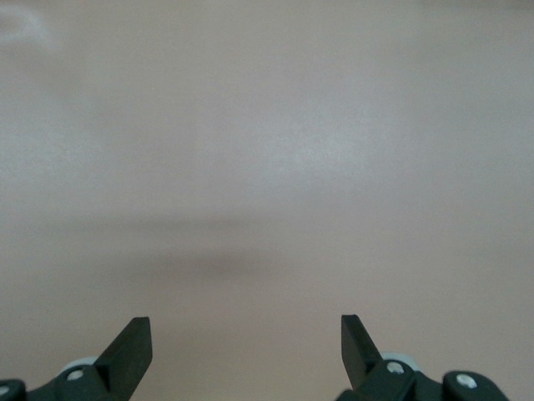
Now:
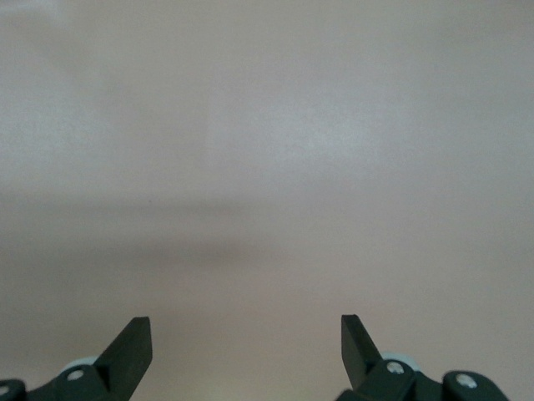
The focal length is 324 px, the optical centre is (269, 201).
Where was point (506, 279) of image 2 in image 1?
[499, 286]
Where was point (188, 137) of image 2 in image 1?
[177, 156]
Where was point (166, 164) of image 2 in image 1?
[156, 183]
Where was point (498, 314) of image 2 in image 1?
[493, 322]
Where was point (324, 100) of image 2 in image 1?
[309, 116]
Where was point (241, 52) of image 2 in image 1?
[226, 72]
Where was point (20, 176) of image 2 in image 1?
[12, 200]
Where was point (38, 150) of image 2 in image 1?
[30, 174]
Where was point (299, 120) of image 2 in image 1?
[286, 136]
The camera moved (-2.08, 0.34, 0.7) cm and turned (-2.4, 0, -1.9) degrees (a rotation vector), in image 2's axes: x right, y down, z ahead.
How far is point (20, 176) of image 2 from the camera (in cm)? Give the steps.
In image 1: (12, 200)
Lens distortion: small
Without the rotation = (12, 200) rotated by (2.4, 0, 1.9) degrees = (12, 178)
Shift in x = 12 - 20 = -8 px, too small to triangulate
Depth by eye ≈ 62.7 cm
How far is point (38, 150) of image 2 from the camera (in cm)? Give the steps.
In image 1: (30, 174)
Lens distortion: small
Without the rotation = (30, 174) rotated by (2.4, 0, 1.9) degrees = (30, 152)
Shift in x = 30 - 38 = -8 px, too small to triangulate
Depth by eye ≈ 62.1 cm
